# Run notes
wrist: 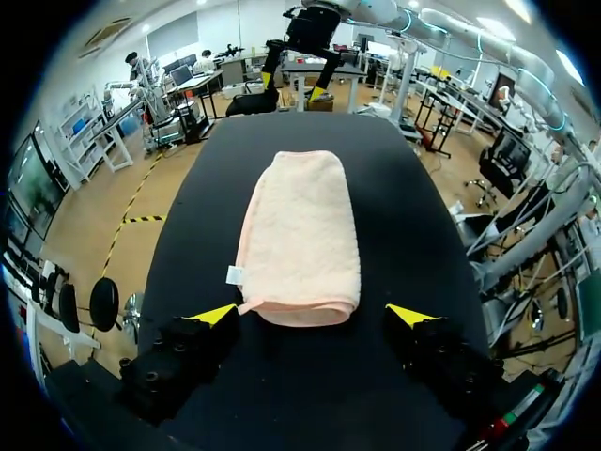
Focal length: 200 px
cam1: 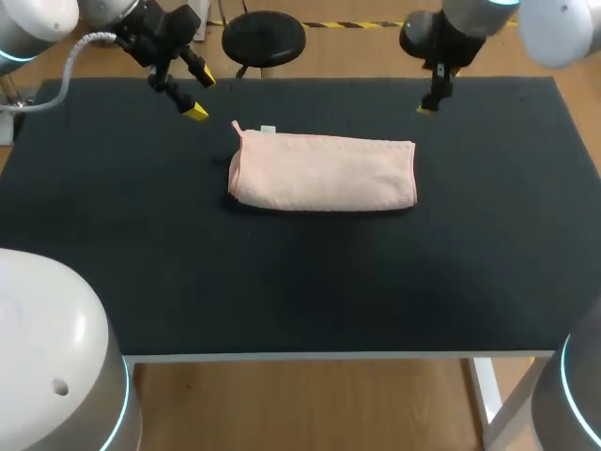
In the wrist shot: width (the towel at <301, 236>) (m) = 0.196
